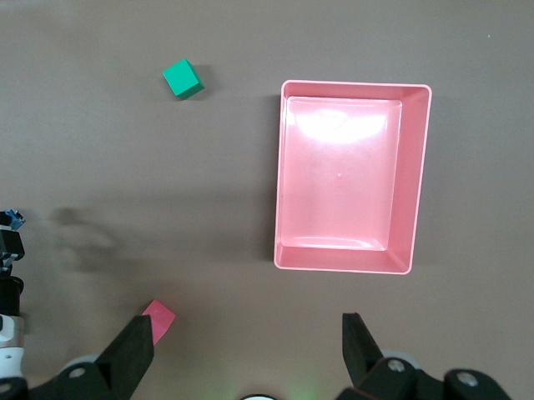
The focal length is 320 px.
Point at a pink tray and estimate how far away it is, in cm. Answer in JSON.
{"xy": [353, 137], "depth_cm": 62.5}
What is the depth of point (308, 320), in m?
0.697
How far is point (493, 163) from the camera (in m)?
0.620
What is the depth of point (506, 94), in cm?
59.7
